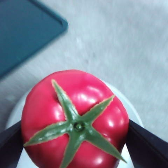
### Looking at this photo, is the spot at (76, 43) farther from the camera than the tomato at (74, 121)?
Yes.

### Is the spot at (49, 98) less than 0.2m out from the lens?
Yes.

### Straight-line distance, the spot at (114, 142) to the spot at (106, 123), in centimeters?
I'd say 1.4cm.

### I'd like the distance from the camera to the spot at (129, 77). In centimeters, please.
The camera is 30.8cm from the spot at (129, 77).

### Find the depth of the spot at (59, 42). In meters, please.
Close to 0.312m.

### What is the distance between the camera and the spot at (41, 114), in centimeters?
10.0cm.

